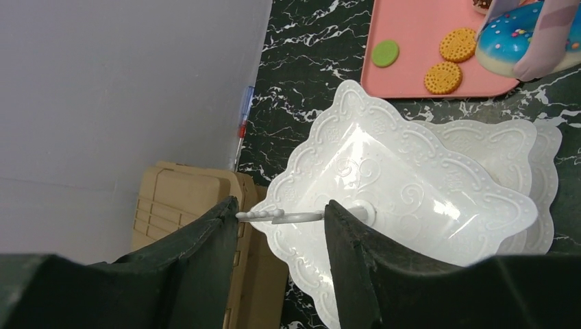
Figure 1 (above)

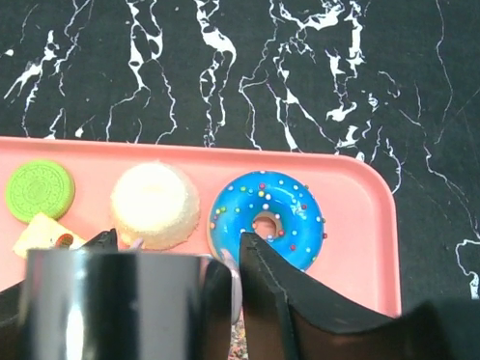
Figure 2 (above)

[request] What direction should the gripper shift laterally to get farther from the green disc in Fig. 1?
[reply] left
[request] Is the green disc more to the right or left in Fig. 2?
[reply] left
